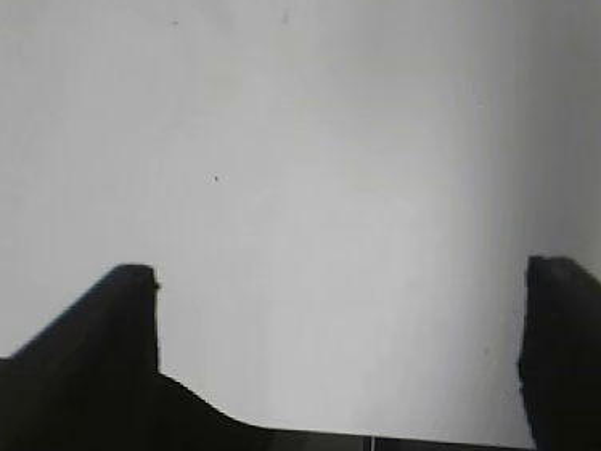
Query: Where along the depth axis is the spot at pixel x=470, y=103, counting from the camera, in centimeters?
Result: 34
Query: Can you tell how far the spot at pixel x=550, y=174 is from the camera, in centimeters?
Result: 34
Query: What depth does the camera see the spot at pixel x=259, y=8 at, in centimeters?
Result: 35
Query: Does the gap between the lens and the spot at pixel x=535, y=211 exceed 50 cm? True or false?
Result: False
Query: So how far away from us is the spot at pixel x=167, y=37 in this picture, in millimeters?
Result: 359
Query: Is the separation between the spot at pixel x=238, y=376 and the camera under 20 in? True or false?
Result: True
